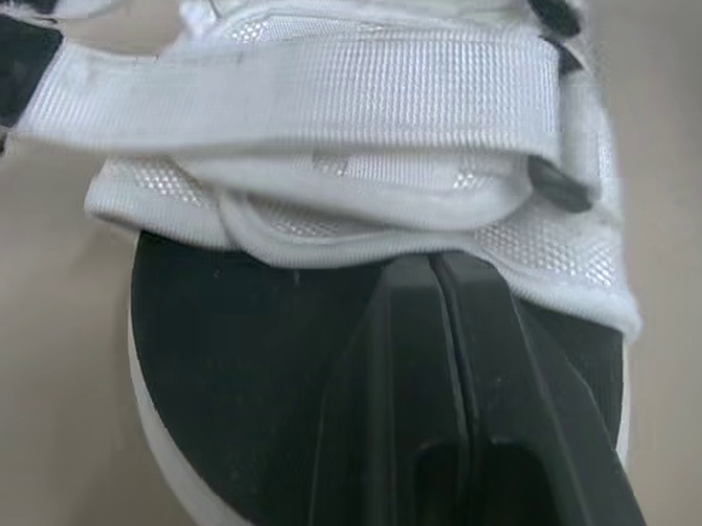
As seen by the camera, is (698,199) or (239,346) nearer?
(239,346)

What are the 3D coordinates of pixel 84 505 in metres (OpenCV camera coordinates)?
(-0.045, 0.041, 0.099)

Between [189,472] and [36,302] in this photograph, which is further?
[36,302]

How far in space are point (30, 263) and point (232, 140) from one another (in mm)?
71

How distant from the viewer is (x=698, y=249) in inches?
5.26

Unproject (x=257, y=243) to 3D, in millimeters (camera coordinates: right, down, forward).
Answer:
(-17, -4, 107)

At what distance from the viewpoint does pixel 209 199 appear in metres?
0.112

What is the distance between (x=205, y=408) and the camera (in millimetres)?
96

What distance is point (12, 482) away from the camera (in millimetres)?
104

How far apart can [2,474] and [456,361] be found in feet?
0.293

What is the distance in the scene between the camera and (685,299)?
4.82 inches

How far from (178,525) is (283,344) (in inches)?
1.30

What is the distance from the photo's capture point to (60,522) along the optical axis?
9.8 centimetres

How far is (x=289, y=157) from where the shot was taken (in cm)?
10.3

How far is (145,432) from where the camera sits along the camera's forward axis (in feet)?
0.336

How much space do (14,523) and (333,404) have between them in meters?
0.069

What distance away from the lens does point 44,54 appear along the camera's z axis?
118 mm

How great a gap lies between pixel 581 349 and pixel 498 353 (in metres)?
0.038

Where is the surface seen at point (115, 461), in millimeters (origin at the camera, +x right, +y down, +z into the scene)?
(-42, 35, 104)

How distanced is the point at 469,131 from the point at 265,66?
45 millimetres
